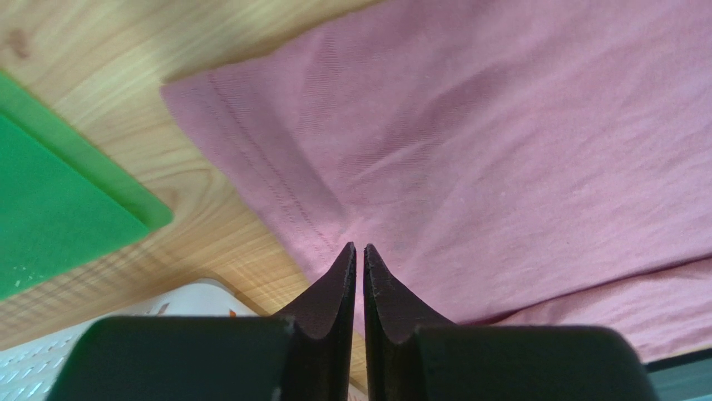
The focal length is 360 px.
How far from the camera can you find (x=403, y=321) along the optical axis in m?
0.07

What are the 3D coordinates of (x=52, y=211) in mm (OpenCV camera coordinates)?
(-126, 3, 146)

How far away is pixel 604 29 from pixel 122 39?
0.15 m

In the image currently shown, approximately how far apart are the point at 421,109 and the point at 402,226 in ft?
0.20

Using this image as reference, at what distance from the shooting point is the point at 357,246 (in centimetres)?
18.0

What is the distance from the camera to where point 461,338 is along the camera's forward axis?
0.103ft

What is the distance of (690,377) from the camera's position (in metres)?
0.38

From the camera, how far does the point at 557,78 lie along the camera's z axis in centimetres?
12.7

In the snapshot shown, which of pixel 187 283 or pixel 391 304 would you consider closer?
pixel 391 304

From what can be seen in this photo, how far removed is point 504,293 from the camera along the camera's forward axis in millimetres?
224

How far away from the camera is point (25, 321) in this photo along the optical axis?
197 mm

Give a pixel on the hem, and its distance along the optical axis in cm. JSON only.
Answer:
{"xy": [276, 183], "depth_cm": 14.8}

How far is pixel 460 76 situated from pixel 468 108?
14 mm

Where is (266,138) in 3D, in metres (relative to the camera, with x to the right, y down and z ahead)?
(-0.035, -0.024, 0.133)

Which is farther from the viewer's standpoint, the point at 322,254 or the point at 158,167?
the point at 322,254

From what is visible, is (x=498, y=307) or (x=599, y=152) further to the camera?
(x=498, y=307)

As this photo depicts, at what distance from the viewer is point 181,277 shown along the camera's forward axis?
18.5cm

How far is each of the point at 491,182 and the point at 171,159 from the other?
0.433 feet
